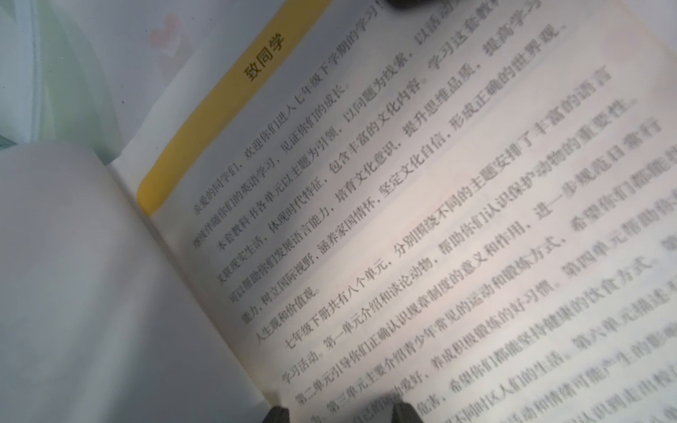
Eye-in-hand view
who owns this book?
can't tell from the photo

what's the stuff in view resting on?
a pale surface with a green and pink pattern

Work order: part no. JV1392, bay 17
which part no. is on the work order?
The part number is JV1392.

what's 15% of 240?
36

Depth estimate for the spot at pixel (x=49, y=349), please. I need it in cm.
8.4

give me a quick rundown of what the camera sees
A book lies open and tilted in the frame, with a page of printed Chinese text and a yellow band carrying the heading 致同学. The opposite page curves up on the left in shadow. Dark tips, probably the gripper's, poke in at the bottom edge, and there's a dark blurry shape at the top.

